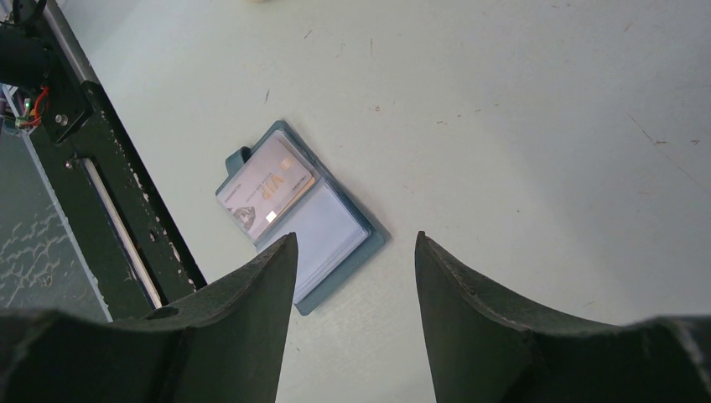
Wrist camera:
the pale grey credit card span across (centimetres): 5.8
